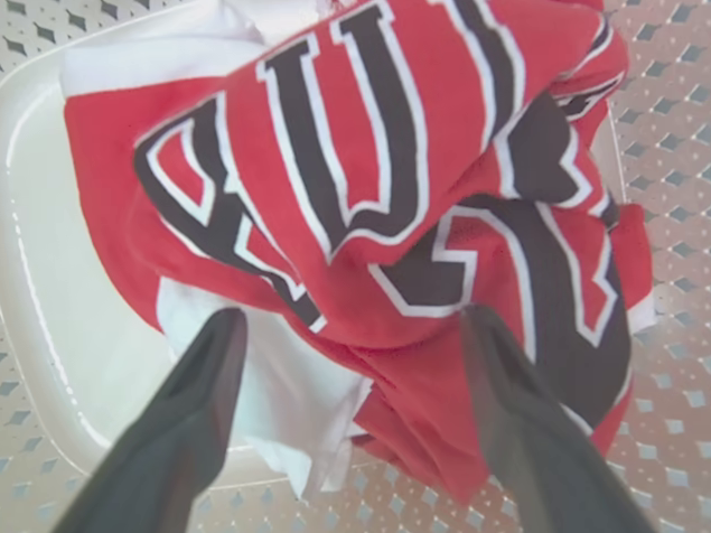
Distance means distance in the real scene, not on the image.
straight-line distance the point at (434, 293) to the point at (93, 423) - 190 mm
straight-line distance the point at (41, 306) to the point at (323, 521) - 147 mm
straight-line distance the point at (85, 31) to the point at (690, 68) - 203 mm
